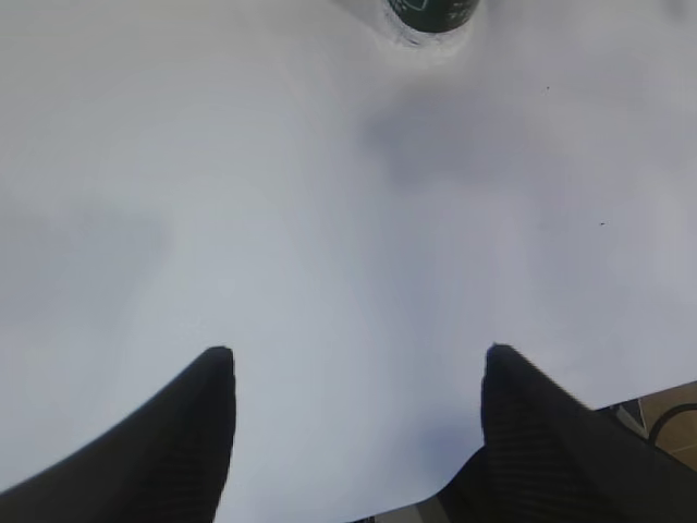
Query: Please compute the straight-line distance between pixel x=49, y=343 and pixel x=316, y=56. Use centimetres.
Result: 24.8
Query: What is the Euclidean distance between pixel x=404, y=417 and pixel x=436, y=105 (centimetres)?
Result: 20.7
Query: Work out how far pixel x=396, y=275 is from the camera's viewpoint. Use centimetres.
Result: 35.1
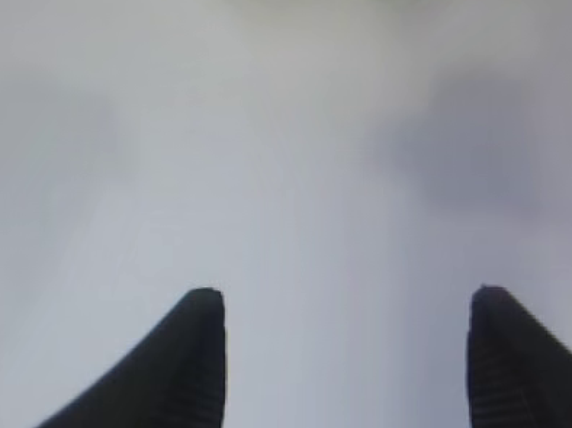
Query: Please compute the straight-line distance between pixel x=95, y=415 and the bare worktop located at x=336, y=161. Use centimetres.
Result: 25.7
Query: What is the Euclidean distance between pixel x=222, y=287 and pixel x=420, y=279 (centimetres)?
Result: 9.0
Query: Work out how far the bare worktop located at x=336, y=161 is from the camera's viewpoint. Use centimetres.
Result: 33.4
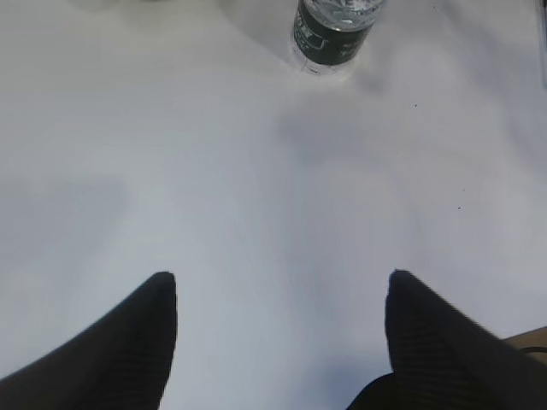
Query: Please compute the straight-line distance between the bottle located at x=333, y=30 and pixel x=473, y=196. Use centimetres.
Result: 19.7
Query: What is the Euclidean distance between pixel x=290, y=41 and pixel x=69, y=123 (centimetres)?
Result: 20.3
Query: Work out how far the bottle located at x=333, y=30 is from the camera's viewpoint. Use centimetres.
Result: 30.1
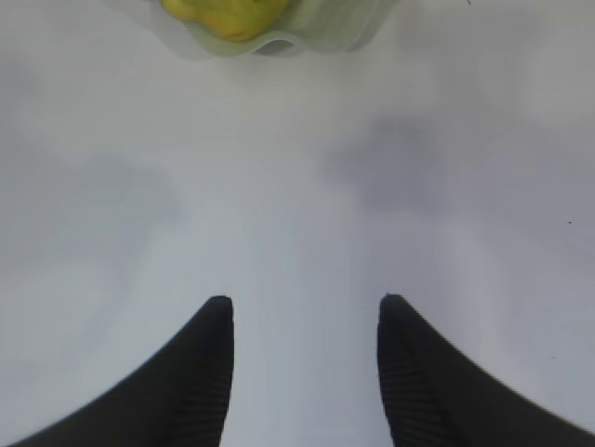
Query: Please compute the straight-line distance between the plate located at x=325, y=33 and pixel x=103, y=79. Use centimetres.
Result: 16.4
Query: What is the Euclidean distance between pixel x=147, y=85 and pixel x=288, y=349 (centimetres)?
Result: 21.1
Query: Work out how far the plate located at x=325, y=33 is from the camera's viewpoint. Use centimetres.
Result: 33.9
